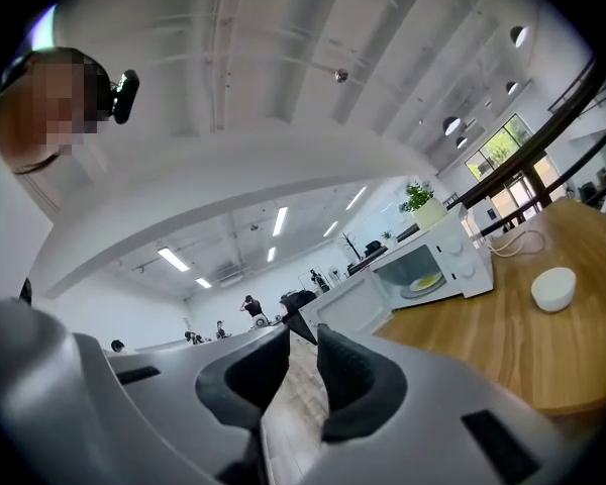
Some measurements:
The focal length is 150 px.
distance from camera to pixel (380, 164) - 2.74 m.
pixel (332, 132) depth estimate - 2.65 m.
farther from camera (pixel (172, 243) vs pixel (199, 239)) - Pixel (199, 239).
pixel (377, 141) observed depth - 3.31 m.
range delta pixel (316, 187) minus pixel (419, 241) - 1.56 m.
